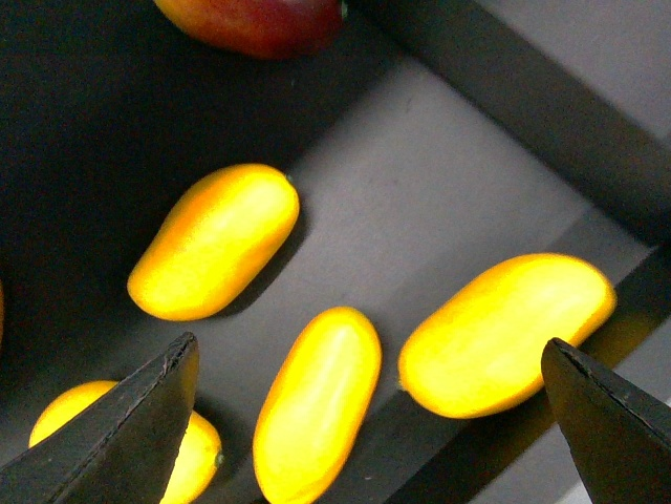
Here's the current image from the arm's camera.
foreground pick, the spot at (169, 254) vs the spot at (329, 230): The spot at (169, 254).
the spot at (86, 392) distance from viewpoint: 0.25 m.
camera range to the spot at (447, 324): 0.22 m.
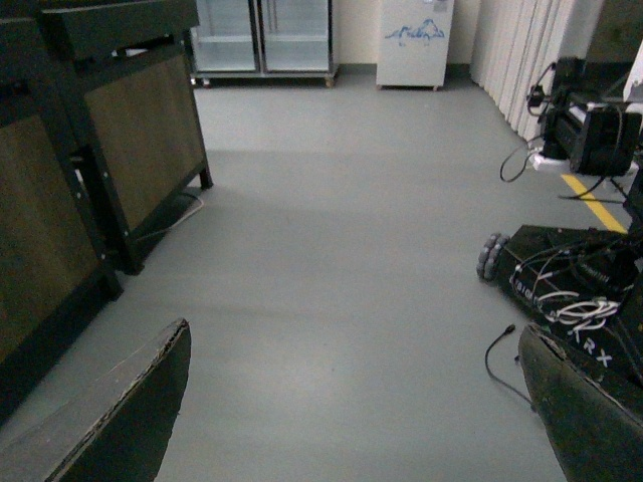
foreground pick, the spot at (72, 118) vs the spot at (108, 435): The spot at (108, 435).
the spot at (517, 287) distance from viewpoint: 1.03 m.
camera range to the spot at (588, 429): 0.08 m.
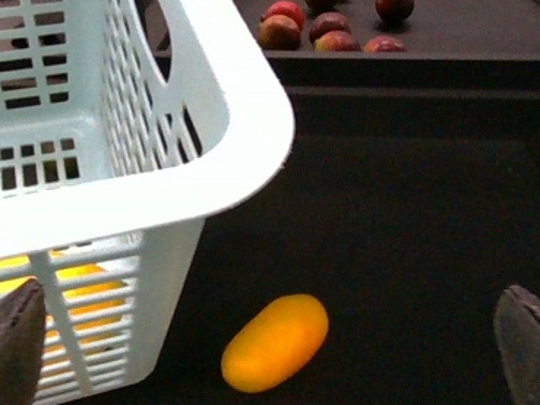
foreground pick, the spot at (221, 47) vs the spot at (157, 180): The spot at (157, 180).
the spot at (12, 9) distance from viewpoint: 0.34 m.
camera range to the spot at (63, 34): 0.37 m.
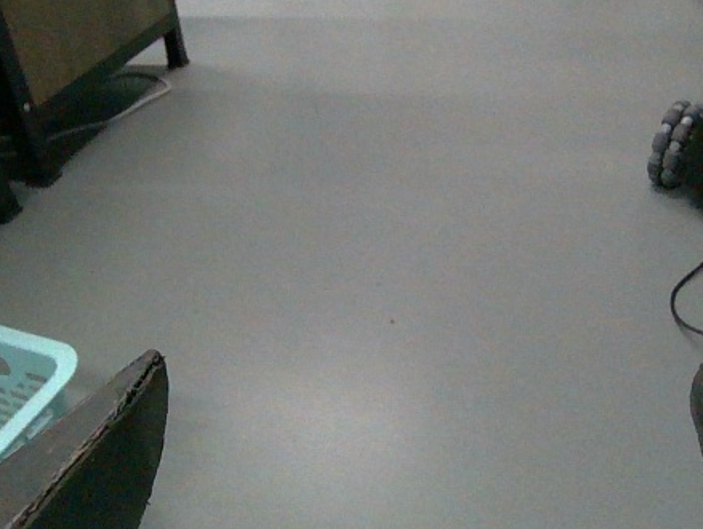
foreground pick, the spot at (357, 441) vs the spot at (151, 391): The spot at (151, 391).
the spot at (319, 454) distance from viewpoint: 0.73 m.
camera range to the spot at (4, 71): 1.11 m.
